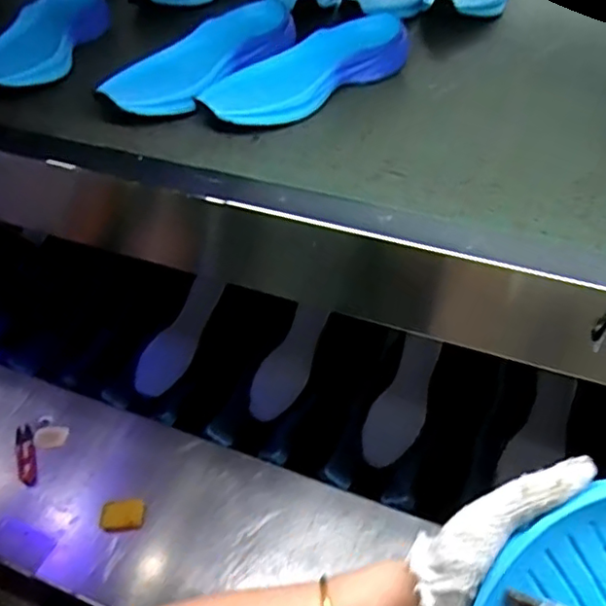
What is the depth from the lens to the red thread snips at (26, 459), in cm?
82.4
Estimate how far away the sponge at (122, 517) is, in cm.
75.2
